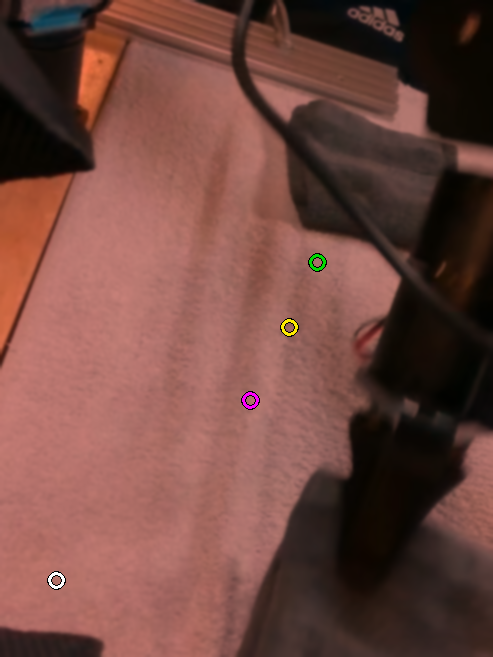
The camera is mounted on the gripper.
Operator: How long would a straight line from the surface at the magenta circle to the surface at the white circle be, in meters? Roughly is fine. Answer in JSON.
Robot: {"estimate_m": 0.17}
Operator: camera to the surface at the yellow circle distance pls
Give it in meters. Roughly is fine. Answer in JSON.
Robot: {"estimate_m": 0.54}
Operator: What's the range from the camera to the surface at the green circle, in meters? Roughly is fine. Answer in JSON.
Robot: {"estimate_m": 0.60}
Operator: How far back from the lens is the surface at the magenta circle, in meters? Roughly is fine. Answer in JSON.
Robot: {"estimate_m": 0.49}
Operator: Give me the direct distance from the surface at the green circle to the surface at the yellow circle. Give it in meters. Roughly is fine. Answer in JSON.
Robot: {"estimate_m": 0.08}
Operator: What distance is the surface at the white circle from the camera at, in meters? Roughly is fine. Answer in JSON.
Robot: {"estimate_m": 0.37}
